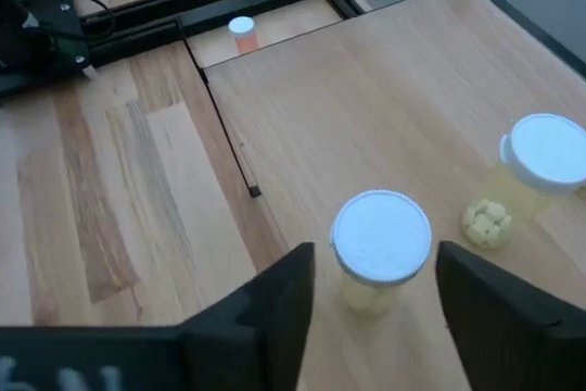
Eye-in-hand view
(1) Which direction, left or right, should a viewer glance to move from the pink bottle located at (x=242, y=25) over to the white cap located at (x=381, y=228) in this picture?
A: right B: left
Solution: A
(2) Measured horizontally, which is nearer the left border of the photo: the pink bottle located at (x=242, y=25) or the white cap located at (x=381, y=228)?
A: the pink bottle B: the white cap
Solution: A
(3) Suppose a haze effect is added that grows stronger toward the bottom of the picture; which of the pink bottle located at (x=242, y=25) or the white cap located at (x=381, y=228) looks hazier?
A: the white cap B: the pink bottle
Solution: A
